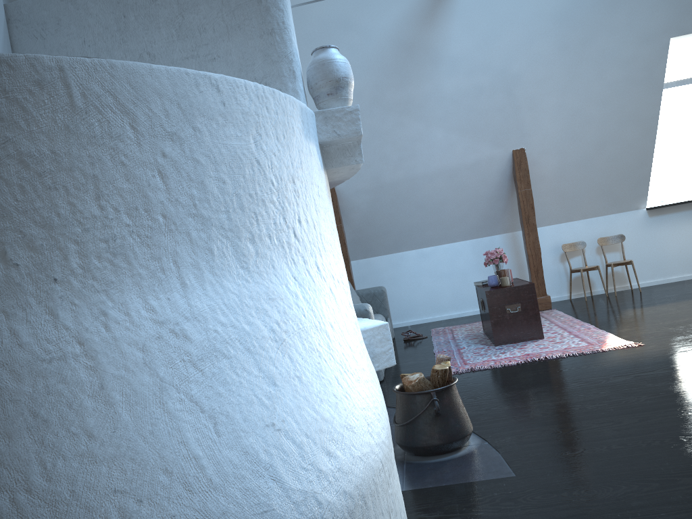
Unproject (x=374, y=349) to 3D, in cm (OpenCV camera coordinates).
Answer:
(13, 41, 273)

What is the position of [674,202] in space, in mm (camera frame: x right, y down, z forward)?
(4130, -717, 7529)

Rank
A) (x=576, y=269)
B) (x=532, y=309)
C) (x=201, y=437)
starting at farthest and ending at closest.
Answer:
(x=576, y=269), (x=532, y=309), (x=201, y=437)

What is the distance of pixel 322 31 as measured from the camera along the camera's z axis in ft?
19.2

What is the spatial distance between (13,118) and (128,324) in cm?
55

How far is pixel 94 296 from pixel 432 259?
6484mm

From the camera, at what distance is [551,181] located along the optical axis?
7084 mm

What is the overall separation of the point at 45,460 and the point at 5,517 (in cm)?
12

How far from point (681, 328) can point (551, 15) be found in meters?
3.19

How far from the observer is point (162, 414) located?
1.34 metres

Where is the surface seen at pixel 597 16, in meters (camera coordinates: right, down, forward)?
(2.45, -2.36, 5.83)

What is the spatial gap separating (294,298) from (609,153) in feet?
19.9

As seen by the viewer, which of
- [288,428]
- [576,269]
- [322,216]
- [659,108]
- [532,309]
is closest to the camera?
[288,428]

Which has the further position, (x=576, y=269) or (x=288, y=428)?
(x=576, y=269)

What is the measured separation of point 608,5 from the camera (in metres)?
5.76

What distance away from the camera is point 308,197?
2.17m

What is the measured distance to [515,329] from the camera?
5.21 metres

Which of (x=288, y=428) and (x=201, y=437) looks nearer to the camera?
(x=201, y=437)

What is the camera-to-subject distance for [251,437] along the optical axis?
1386 millimetres

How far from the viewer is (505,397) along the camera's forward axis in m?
3.55

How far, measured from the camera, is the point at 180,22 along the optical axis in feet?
8.12

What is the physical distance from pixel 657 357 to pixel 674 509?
2.17 m

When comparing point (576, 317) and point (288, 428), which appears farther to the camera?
point (576, 317)
